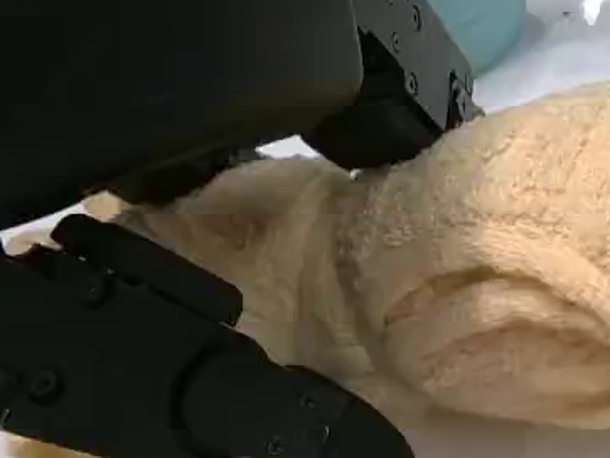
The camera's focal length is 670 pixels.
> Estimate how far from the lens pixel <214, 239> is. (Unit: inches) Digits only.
5.3
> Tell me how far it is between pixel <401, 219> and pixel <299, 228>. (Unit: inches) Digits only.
0.9
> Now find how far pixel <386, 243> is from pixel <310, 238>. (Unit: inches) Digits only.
0.7
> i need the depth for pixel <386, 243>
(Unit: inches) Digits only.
4.6
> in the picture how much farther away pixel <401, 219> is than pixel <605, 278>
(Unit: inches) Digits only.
0.8
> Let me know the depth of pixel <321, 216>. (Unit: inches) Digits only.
5.1
